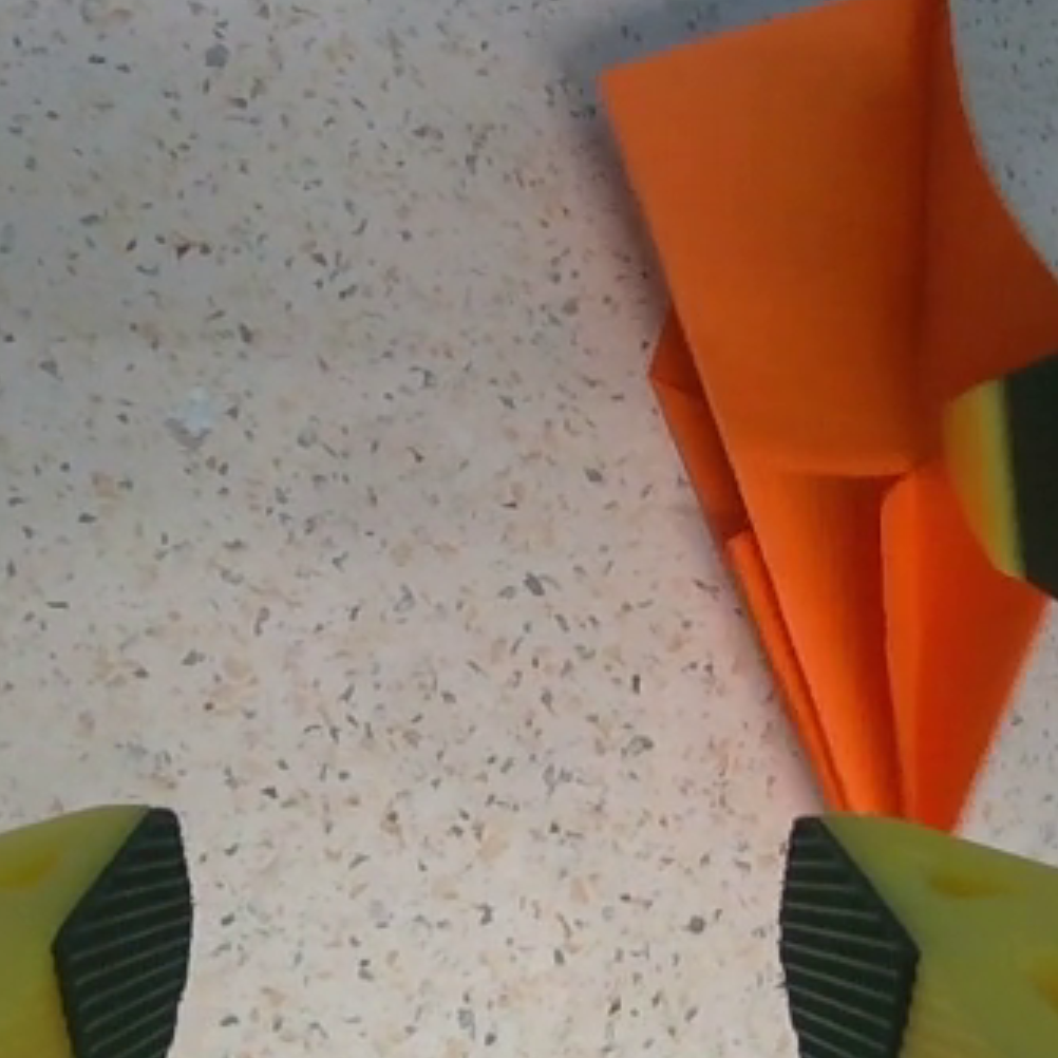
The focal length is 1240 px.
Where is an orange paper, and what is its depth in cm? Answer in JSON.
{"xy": [853, 274], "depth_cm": 26.7}
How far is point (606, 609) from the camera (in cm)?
24.7
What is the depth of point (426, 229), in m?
0.25
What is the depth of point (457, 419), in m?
0.24
